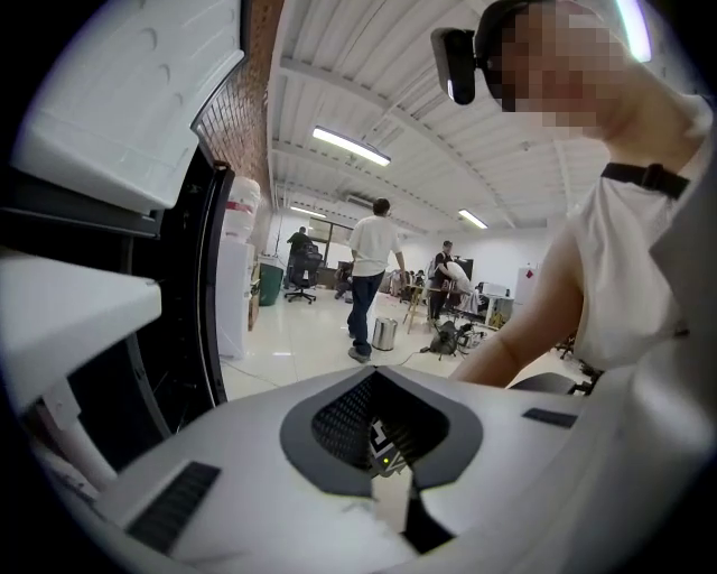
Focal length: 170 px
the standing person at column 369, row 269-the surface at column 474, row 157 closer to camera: standing person at column 369, row 269
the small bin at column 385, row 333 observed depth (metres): 1.8
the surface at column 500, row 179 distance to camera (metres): 2.4
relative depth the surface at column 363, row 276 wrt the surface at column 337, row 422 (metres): 1.6
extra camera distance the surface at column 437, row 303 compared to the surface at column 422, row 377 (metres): 3.0
